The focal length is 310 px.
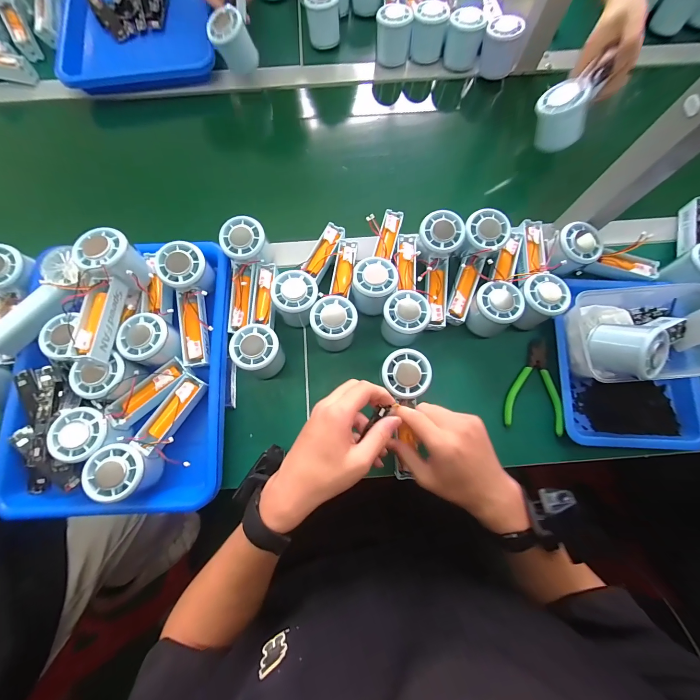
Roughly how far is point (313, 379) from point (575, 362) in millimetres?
337

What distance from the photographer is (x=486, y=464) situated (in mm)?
312

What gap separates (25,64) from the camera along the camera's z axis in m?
0.520

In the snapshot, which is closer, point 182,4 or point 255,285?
point 255,285

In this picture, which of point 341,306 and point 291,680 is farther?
point 341,306

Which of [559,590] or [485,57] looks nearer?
[559,590]

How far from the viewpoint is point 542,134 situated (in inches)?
17.37

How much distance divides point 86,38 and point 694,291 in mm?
1030

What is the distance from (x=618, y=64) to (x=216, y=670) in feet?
2.695

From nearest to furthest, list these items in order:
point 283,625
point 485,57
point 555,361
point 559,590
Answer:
point 283,625 → point 559,590 → point 555,361 → point 485,57

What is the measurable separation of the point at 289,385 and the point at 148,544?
60.6cm

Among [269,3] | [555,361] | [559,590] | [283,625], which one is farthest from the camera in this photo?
[269,3]

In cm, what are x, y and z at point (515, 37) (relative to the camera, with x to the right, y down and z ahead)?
(25.9, -48.9, 47.9)

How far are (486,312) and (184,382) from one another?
375 millimetres

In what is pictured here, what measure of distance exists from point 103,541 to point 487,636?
0.572 meters

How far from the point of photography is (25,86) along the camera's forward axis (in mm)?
530

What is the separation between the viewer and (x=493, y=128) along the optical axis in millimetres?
667

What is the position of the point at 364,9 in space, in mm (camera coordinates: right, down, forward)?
(26, -632, 569)

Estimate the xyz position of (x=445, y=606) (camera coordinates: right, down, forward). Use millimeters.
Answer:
(89, 240, 287)

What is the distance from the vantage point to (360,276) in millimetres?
386

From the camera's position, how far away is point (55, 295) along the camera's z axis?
0.384m

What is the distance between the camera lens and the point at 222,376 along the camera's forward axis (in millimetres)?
389

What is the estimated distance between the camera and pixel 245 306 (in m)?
0.406
